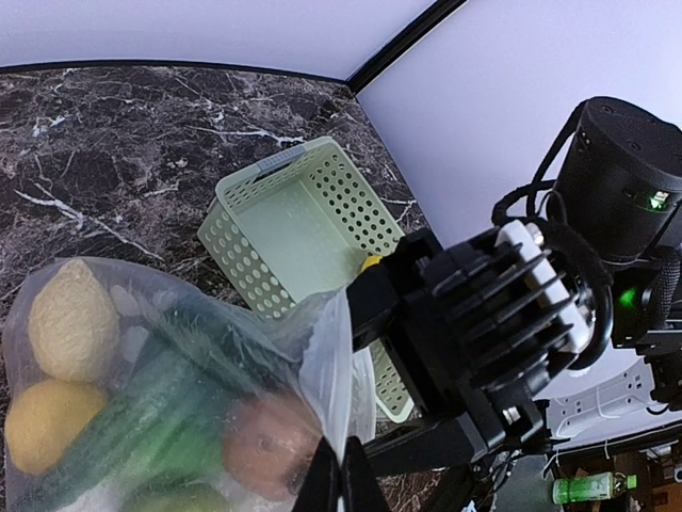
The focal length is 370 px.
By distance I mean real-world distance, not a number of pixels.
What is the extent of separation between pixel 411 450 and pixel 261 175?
1.017 ft

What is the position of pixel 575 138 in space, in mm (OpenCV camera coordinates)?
(101, -49, 123)

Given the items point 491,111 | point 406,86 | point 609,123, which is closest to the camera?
point 609,123

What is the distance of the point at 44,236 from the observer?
262mm

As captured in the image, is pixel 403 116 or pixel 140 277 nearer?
pixel 140 277

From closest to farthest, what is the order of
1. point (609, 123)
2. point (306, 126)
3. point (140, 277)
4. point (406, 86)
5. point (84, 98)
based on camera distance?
1. point (609, 123)
2. point (140, 277)
3. point (84, 98)
4. point (306, 126)
5. point (406, 86)

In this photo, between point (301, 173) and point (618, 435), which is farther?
point (618, 435)

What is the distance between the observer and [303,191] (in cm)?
50.1

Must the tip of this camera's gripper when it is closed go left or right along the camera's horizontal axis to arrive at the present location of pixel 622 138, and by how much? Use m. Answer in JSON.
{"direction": "right", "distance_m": 0.109}

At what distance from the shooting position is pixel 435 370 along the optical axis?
0.134m

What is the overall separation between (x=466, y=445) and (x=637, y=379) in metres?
0.406

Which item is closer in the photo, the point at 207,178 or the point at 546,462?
the point at 207,178

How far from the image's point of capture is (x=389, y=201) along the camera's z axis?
0.644 metres

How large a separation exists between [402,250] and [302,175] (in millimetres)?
369

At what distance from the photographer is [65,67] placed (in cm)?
32.4

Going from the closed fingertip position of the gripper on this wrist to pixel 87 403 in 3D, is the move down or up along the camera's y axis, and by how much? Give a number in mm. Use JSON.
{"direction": "down", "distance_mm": 40}

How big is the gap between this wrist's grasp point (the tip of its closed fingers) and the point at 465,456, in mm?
55

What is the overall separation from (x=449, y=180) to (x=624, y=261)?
64.0 cm

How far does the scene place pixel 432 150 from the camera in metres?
0.742

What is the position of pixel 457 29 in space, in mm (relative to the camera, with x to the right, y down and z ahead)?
(261, -472, 626)

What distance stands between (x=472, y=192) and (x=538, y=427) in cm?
65.5

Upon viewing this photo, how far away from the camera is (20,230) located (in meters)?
0.247

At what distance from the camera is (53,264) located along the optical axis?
0.825 feet

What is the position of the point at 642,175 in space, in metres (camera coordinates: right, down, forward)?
(0.112, -0.030, 0.096)

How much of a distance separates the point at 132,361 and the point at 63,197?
0.187 meters

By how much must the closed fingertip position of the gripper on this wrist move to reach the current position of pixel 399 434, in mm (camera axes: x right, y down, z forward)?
(24, 15, 38)

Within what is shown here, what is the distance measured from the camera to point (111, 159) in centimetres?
33.4
